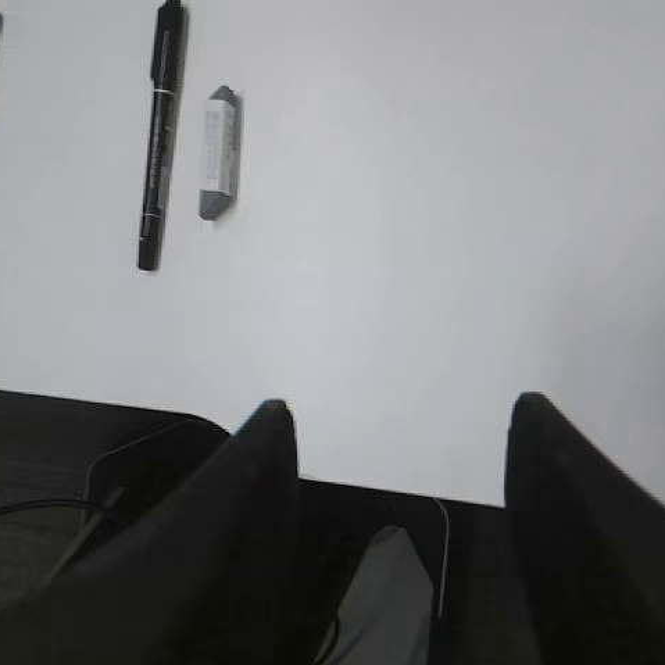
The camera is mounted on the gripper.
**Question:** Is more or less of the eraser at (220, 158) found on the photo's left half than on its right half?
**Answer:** more

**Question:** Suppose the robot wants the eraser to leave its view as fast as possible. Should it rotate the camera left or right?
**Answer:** right

